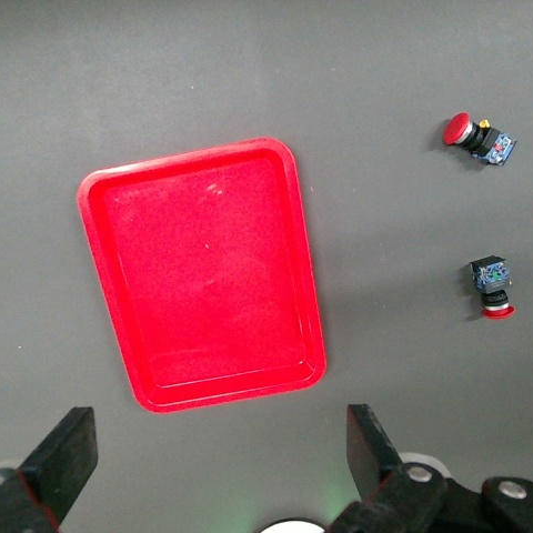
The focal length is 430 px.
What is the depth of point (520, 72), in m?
0.513
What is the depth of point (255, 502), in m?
0.663
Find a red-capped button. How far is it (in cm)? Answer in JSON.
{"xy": [458, 127], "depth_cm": 50.9}
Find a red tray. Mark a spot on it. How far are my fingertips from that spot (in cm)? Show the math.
Where the fingertips would meet: pixel (222, 434), depth ≈ 16.4 cm
Red tray: pixel (198, 241), depth ≈ 55.5 cm
Ahead = object depth - fingertip depth = 55.5 - 16.4 = 39.1 cm
Right of the fingertips ≈ -5.6 cm
Down from the fingertips ≈ -10.1 cm
Straight-line distance = √(ahead² + right² + down²) = √(39.1² + (-5.6)² + (-10.1)²) = 40.8 cm
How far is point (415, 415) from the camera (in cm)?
63.0
